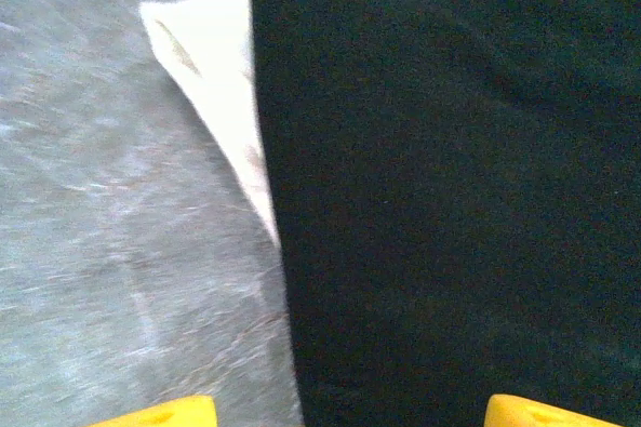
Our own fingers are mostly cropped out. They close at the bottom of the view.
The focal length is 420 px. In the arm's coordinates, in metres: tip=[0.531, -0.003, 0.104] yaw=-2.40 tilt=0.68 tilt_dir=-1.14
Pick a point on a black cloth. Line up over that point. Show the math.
Black cloth: at (479, 161)
Where the gripper would land: (307, 382)
Gap right in the picture ≈ 0.074 m
Gap up in the picture ≈ 0.093 m
Picture right, in the arm's axes = (cos(yaw), sin(yaw)) = (cos(-2.40), sin(-2.40)) = (-0.737, -0.675)
Picture up, in the arm's axes = (-sin(yaw), cos(yaw)) = (0.675, -0.737)
Move = gap right × picture right + gap up × picture up = 0.074 × (-0.737, -0.675) + 0.093 × (0.675, -0.737) = (0.008, -0.118) m
New position = tip + move = (0.531, -0.003) + (0.008, -0.118) = (0.539, -0.121) m
Distance to move = √(0.008² + (-0.118)²) = 0.118 m
Lined up to begin with (within 0.02 m)? 0.118 ≥ 0.02, so no
